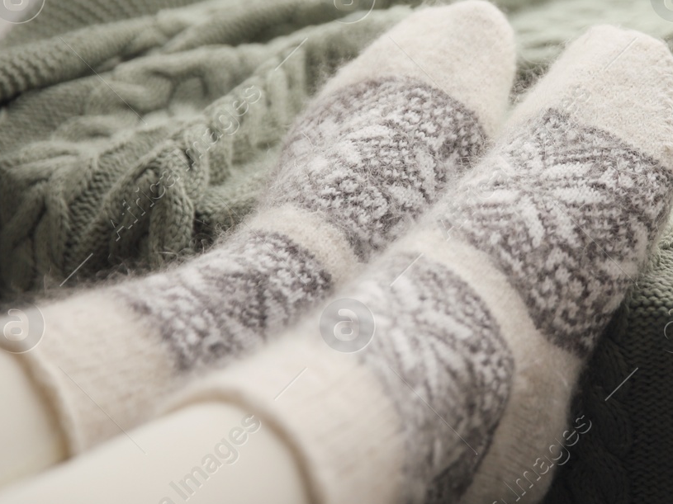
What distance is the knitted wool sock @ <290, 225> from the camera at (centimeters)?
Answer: 56.7
